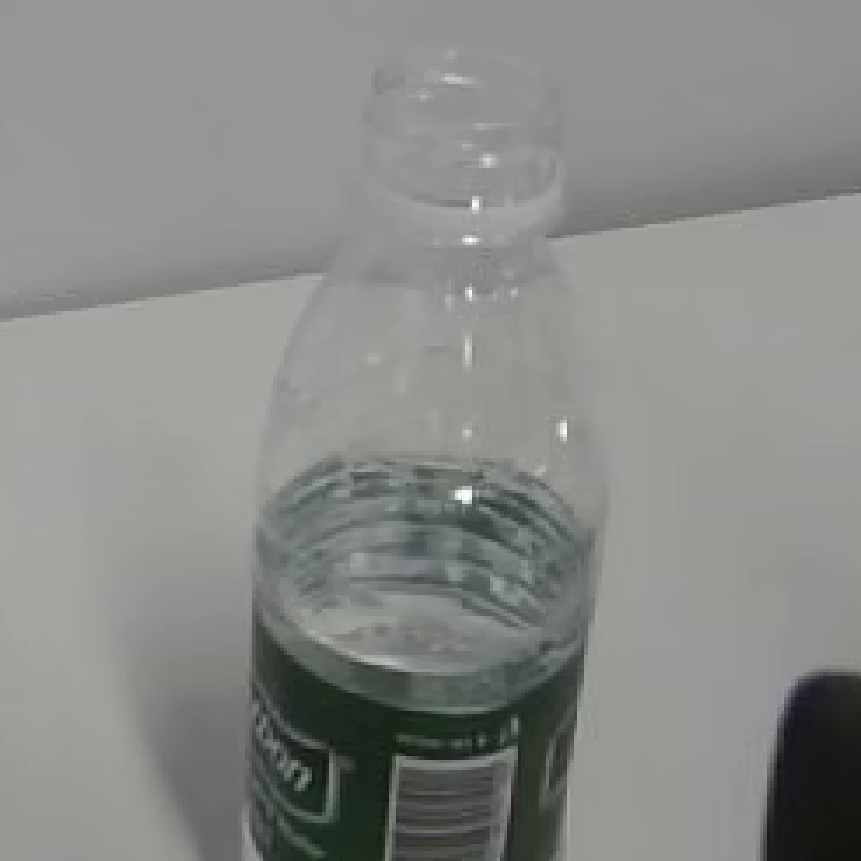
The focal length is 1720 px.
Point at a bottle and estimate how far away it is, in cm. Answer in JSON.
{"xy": [421, 558], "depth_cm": 27.1}
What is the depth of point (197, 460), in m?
0.468
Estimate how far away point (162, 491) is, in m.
0.455
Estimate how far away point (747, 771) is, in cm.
37.0
